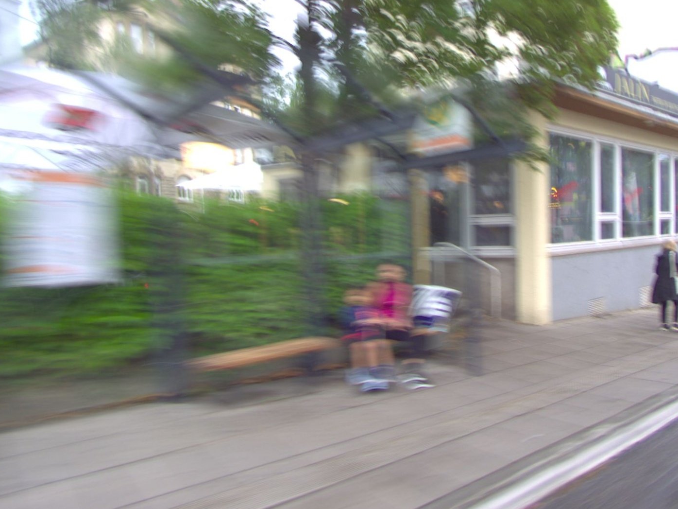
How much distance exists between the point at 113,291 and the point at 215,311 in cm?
90

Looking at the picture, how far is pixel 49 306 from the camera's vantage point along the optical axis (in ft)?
13.1

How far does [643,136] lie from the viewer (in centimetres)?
1133

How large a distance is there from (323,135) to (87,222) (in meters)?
2.34

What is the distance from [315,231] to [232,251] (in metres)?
1.03

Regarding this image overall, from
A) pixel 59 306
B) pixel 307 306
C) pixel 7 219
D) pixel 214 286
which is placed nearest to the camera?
pixel 7 219

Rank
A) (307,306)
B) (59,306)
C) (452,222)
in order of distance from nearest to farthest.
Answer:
(59,306) → (307,306) → (452,222)

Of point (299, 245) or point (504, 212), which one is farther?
point (504, 212)

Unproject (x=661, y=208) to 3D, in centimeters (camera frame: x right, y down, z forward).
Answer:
(908, -124, 1323)

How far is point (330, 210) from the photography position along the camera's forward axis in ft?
18.7

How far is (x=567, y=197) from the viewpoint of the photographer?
10.1m

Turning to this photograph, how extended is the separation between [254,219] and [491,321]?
5.28 m

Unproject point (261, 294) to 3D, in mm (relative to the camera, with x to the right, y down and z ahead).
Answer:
(-764, 377, 4817)

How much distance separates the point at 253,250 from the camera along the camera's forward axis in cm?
488

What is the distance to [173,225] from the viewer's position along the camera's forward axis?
4.48m

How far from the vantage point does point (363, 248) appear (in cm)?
562

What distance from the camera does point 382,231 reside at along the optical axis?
5945 mm

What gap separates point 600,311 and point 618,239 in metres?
1.89

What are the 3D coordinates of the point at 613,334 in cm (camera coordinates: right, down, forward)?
(456, 128, 787)

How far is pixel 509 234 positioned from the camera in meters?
9.21

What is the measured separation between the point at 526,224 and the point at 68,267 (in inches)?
286

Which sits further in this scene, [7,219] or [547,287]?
[547,287]

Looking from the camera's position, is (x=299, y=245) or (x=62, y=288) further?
(x=299, y=245)
